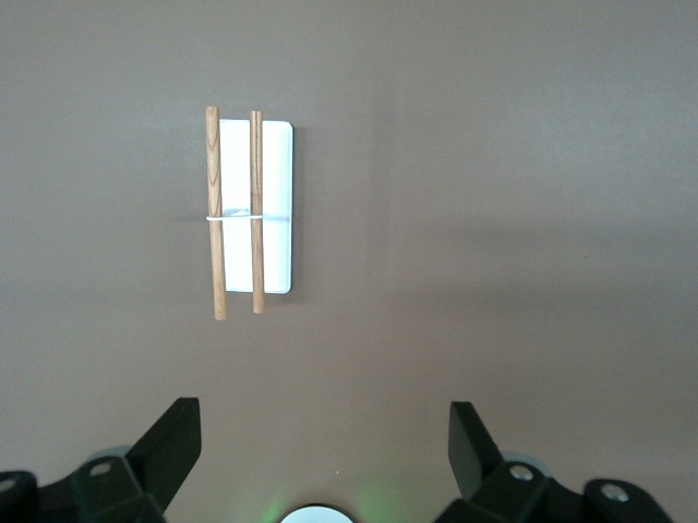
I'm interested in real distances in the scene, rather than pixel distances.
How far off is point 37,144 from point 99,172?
0.304 feet

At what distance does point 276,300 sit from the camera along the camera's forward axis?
0.627m

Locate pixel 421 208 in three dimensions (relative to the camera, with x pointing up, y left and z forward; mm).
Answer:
(81, -97, 593)

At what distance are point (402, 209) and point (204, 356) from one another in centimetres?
37.4

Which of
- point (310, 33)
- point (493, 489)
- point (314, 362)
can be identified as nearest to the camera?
point (493, 489)

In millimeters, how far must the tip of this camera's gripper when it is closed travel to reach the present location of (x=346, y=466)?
577

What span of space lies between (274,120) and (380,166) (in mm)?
157

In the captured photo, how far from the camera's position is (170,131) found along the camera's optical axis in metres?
0.582

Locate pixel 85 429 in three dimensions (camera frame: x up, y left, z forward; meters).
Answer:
(-0.266, 0.433, 0.679)

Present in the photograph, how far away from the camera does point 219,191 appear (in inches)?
18.58

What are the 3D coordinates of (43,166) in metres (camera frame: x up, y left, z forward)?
(0.143, 0.440, 0.596)

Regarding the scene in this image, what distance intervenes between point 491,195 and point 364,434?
1.348ft

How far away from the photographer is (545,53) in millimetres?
548

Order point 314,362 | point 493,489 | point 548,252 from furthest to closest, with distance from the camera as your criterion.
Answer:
point 314,362, point 548,252, point 493,489

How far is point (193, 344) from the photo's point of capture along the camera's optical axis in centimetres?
64.5

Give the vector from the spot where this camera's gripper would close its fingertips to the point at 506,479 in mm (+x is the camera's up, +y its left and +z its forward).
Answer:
(10, -48, -62)

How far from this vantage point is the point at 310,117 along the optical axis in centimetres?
57.3

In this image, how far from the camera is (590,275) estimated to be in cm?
60.4

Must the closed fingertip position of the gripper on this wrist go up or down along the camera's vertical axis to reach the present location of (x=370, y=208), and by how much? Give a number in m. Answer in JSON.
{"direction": "up", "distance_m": 0.143}

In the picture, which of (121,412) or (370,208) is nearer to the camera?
(370,208)

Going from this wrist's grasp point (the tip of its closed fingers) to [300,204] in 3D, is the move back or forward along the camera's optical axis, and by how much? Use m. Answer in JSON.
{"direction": "forward", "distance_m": 0.433}

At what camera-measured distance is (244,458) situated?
68.2cm

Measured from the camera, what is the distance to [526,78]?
21.84 inches

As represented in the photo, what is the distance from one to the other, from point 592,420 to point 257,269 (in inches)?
21.85

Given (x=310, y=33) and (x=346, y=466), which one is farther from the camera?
(x=346, y=466)

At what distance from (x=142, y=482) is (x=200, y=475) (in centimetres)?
67.3

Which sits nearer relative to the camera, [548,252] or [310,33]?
[310,33]
